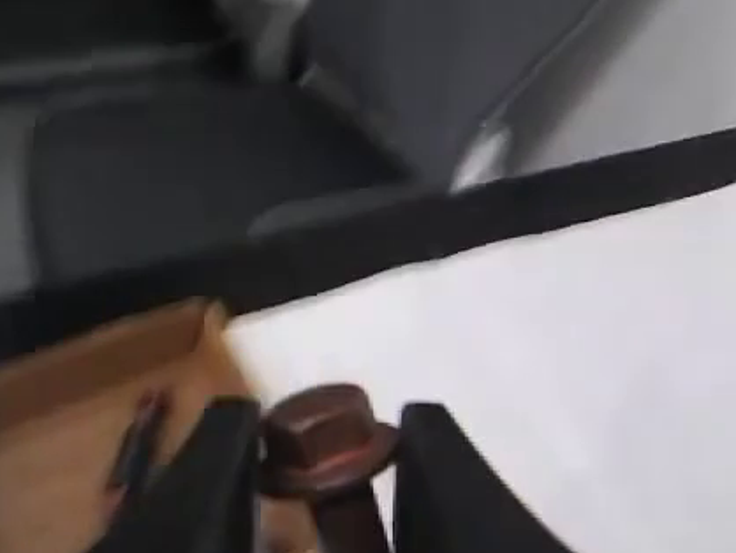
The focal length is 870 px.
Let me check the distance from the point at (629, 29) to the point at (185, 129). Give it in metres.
0.570 metres

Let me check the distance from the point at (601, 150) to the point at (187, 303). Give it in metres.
0.643 metres

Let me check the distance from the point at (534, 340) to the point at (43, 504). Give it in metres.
0.324 metres

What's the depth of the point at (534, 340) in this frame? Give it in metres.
0.597 metres

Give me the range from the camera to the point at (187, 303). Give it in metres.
0.510 metres

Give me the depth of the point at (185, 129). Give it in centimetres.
115.1 centimetres

